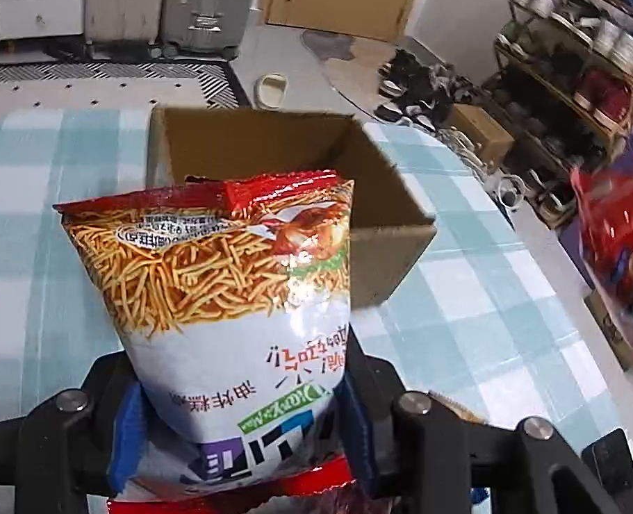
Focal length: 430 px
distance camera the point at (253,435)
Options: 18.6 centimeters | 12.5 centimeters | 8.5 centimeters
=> 8.5 centimeters
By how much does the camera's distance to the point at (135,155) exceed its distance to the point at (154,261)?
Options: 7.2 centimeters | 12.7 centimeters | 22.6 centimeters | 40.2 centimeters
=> 40.2 centimeters
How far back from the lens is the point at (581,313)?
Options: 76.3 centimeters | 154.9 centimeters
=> 154.9 centimeters
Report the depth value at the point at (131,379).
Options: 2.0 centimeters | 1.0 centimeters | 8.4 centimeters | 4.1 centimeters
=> 8.4 centimeters
